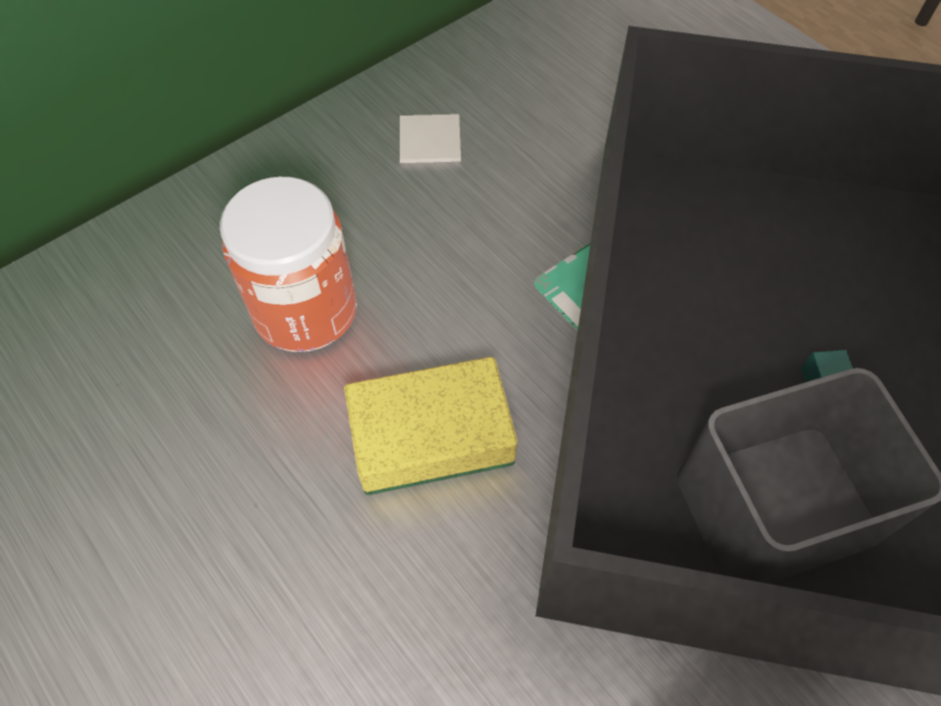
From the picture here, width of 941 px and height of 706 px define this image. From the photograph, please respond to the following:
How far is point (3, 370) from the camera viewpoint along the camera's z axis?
58.9 cm

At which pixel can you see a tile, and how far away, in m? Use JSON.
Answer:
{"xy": [429, 138], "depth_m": 0.698}

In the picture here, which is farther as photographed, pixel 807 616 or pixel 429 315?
pixel 429 315

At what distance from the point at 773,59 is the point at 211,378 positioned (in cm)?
46.3

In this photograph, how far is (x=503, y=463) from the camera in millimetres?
544

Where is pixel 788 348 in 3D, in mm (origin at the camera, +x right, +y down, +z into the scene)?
(231, -3, 595)

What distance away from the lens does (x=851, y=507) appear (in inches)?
20.91

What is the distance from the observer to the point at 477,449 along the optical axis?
518 millimetres

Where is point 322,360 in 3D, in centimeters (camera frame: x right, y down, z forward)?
(-10.7, 0.5, 59.3)

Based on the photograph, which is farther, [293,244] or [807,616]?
[293,244]

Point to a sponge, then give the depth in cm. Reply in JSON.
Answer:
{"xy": [430, 425], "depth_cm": 52.7}

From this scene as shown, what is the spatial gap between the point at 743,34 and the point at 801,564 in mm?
515

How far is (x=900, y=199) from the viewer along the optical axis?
666 millimetres

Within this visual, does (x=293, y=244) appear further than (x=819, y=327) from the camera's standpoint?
No

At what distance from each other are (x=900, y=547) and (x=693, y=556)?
0.133m

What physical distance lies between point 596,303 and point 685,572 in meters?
0.159

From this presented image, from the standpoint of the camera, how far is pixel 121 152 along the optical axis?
774 mm

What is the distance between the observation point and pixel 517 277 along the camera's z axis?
63.0 cm

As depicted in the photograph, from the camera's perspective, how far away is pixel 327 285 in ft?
1.777
